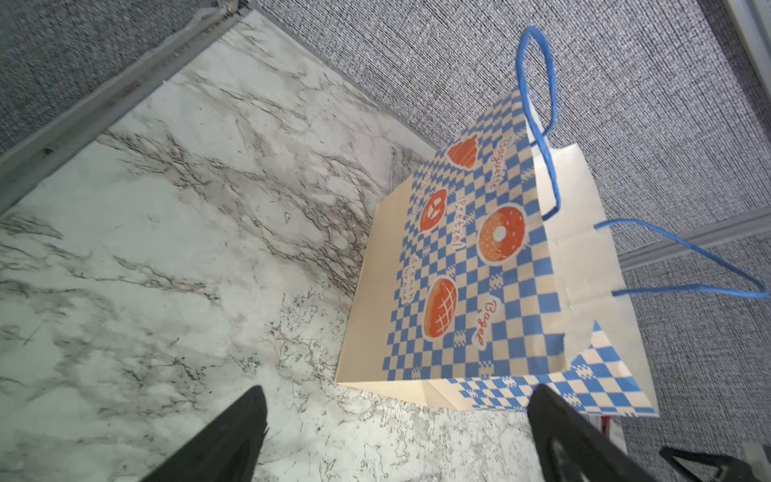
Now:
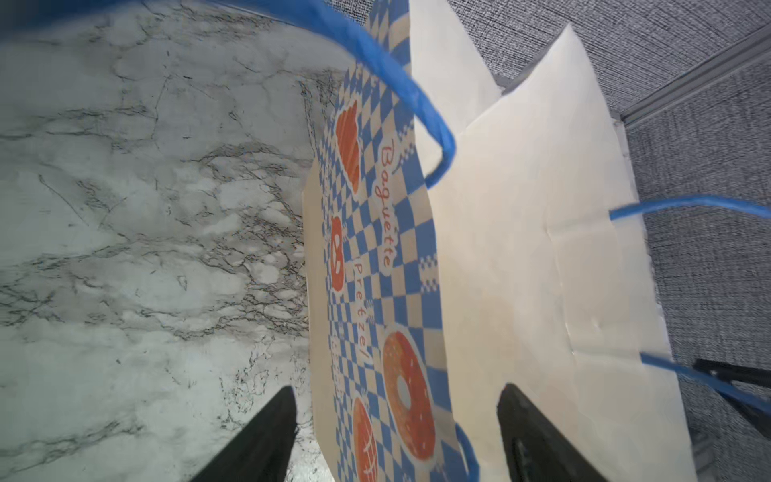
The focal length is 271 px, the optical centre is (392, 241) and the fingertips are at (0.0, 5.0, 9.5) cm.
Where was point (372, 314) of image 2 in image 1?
[472, 218]
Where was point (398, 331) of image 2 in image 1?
[501, 208]
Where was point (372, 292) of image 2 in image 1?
[475, 207]
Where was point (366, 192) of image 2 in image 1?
[482, 162]
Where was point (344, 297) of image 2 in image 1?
[440, 225]
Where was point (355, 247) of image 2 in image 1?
[462, 193]
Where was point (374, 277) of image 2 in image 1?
[478, 199]
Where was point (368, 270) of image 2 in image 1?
[473, 198]
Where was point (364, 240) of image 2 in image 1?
[472, 186]
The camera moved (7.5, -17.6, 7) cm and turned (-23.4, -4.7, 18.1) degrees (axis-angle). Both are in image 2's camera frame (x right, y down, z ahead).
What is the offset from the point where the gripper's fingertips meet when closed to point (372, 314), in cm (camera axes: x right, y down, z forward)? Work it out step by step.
Same point in image 1: (472, 218)
Lens distortion: small
Corrected for the turn = (472, 218) rotated by (23.4, 4.7, -18.1) degrees = (478, 60)
Parallax in y = 60 - 314 = -254 px
Pixels from centre = 60 - 241 = -181 px
Depth = (focal length * move down - pixels from centre * move ahead) / parallax = (271 * (-17.6) - (-181) * 7) / (-254) = (-4769.6 - (-1267)) / (-254) = -3502.6 / (-254) = 13.8 cm
Right of the camera ≈ -1.0 cm
Down from the camera ≈ 3.5 cm
Offset = (right, down, depth) - fingertips = (-1.0, 3.5, 13.8) - (0.0, 5.0, 9.5) = (-1.0, -1.5, 4.3) cm
Would closing now pinch that exact spot? no
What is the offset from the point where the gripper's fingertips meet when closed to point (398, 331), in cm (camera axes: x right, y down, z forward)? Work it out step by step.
Same point in image 1: (501, 208)
Lens distortion: small
Corrected for the turn = (501, 208) rotated by (23.4, 4.7, -18.1) degrees = (511, 33)
Parallax in y = 33 - 331 = -298 px
Pixels from centre = 33 - 241 = -208 px
Depth = (focal length * move down - pixels from centre * move ahead) / parallax = (271 * (-17.6) - (-208) * 7) / (-298) = (-4769.6 - (-1456)) / (-298) = -3313.6 / (-298) = 11.1 cm
Right of the camera ≈ 0.2 cm
Down from the camera ≈ 3.5 cm
Offset = (right, down, depth) - fingertips = (0.2, 3.5, 11.1) - (0.0, 5.0, 9.5) = (0.2, -1.5, 1.6) cm
Would closing now pinch that exact spot? no
